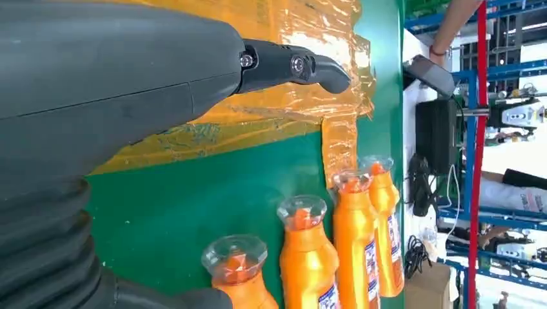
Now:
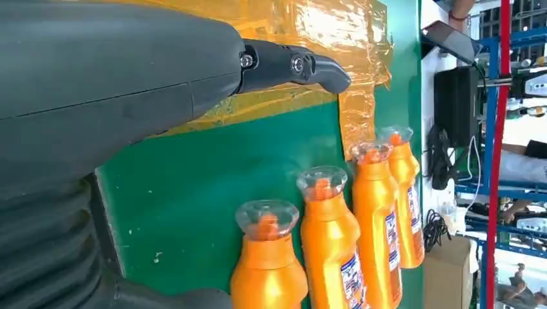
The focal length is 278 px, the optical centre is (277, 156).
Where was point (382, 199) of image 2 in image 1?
[362, 228]
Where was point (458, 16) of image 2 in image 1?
[437, 51]
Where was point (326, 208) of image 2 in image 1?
[305, 238]
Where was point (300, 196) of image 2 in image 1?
[280, 224]
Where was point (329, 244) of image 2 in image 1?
[308, 274]
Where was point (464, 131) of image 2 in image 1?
[444, 159]
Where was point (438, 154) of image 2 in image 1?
[419, 182]
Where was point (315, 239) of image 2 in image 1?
[294, 268]
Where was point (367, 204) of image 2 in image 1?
[347, 233]
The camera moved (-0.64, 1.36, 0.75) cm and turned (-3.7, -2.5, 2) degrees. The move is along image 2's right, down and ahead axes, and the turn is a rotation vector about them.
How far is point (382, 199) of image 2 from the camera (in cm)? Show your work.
In image 1: (362, 228)
Lens distortion: small
Corrected for the turn = (362, 228) rotated by (3.7, 2.5, -2) degrees = (376, 207)
Parallax in y = 207 − 199 = 8 px, too small to triangulate
Depth ≈ 42.3 cm
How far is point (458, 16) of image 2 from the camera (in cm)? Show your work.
In image 1: (437, 51)
Lens distortion: small
Corrected for the turn = (437, 51) rotated by (3.7, 2.5, -2) degrees = (454, 21)
Parallax in y = 21 − 16 = 5 px, too small to triangulate
Depth ≈ 94.1 cm
